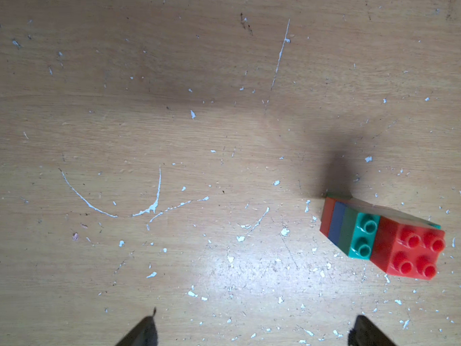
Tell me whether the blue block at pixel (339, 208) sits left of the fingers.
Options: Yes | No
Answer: No
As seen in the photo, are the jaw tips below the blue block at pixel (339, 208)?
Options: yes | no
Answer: yes
